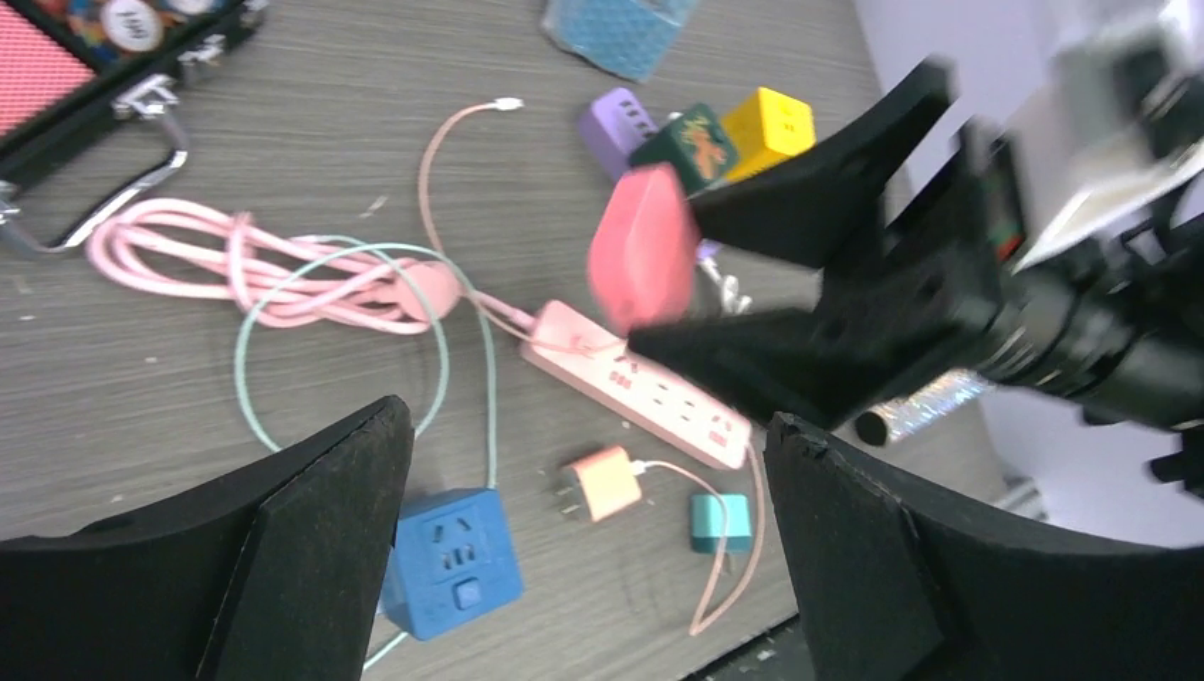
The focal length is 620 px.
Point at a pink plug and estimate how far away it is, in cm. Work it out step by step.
Pixel: (645, 240)
Endpoints: (622, 178), (662, 322)
Span in the image = sqrt((662 - 622)**2 + (322 - 178)**2) = 149 px
Actual span ~ 5.9 cm
Distance = focal length * actual span / span in the image = 620 * 5.9 / 149 = 24.6 cm
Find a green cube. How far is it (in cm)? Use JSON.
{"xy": [692, 145], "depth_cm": 45.8}
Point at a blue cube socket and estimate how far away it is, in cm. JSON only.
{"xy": [453, 578], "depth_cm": 30.3}
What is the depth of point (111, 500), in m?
0.309
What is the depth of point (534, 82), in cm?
50.8
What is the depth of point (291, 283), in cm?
35.0
